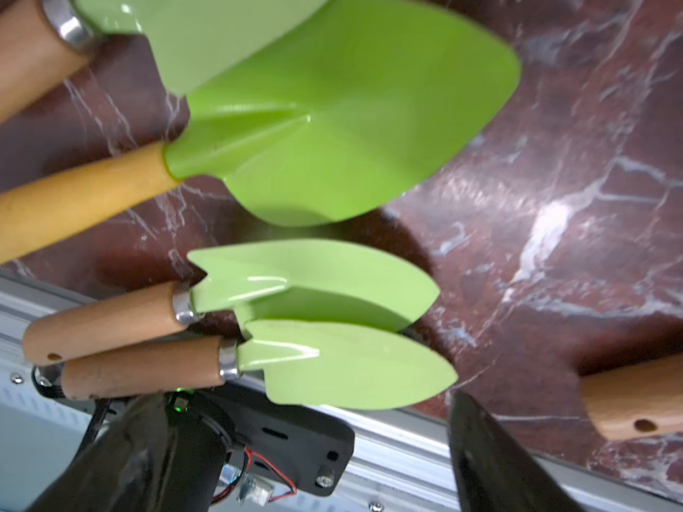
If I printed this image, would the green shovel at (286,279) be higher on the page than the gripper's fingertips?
yes
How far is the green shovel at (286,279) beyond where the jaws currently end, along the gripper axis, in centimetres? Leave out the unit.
6.7
